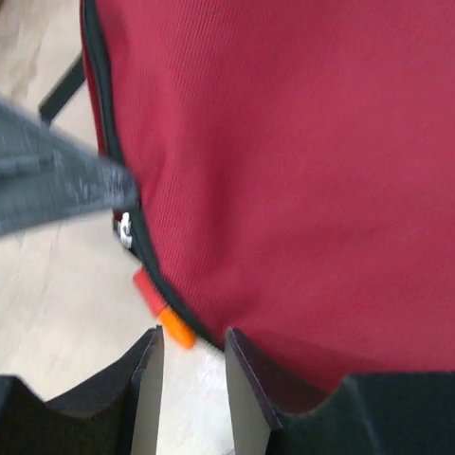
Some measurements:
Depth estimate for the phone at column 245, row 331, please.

No phone in view, so I can't say.

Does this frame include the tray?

nope

